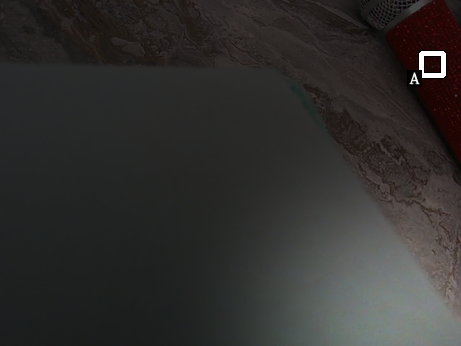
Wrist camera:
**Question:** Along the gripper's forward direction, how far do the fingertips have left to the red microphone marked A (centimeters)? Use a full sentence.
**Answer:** Along the gripper's pointing direction, the red microphone marked A lies ahead of the fingertips by 13.9 centimetres.

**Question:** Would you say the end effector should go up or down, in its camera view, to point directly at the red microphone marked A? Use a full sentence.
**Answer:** Seen from the hand camera, aiming at the red microphone marked A calls for a shift up.

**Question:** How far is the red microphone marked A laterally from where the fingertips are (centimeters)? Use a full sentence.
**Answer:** The off-center distance of the red microphone marked A from the gripper centerline is 14.1 centimetres to the right.

